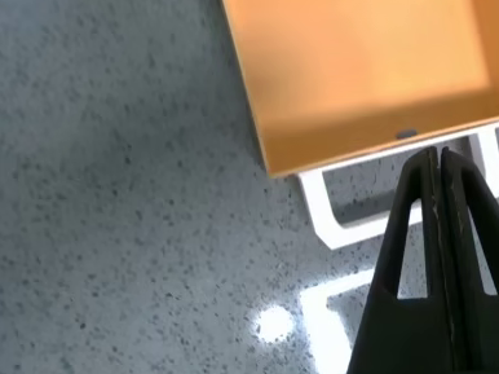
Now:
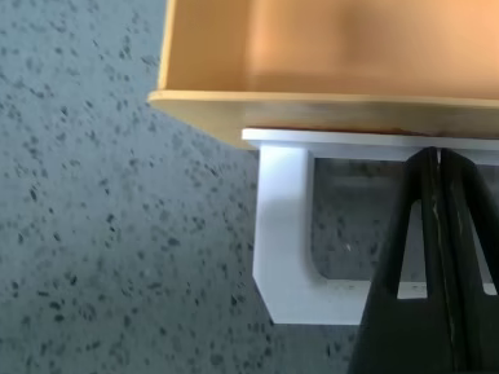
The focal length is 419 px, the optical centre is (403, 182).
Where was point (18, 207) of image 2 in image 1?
[122, 170]
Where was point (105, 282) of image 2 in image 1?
[190, 198]
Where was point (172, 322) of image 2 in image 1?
[236, 210]
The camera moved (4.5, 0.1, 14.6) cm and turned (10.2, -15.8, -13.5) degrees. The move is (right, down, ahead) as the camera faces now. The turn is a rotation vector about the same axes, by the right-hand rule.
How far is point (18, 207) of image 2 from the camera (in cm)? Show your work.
Same point in image 1: (122, 170)
Lens distortion: small
Corrected for the turn = (122, 170) rotated by (-10.2, 15.8, 13.5) degrees = (267, 197)
Parallax in x = 267 - 18 = 249 px
Pixels from centre = 267 - 403 = -136 px
Depth = (focal length * move right - pixels from centre * move ahead) / parallax = (419 * 4.5 - (-136) * 14.6) / 249 = (1885.5 - (-1985.6)) / 249 = 3871.1 / 249 = 15.5 cm
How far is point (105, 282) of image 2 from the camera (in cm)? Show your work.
Same point in image 1: (190, 198)
Lens distortion: small
Corrected for the turn = (190, 198) rotated by (-10.2, 15.8, 13.5) degrees = (312, 235)
Parallax in x = 312 - 105 = 207 px
Pixels from centre = 312 - 403 = -91 px
Depth = (focal length * move right - pixels from centre * move ahead) / parallax = (419 * 4.5 - (-91) * 14.6) / 207 = (1885.5 - (-1328.6)) / 207 = 3214.1 / 207 = 15.5 cm
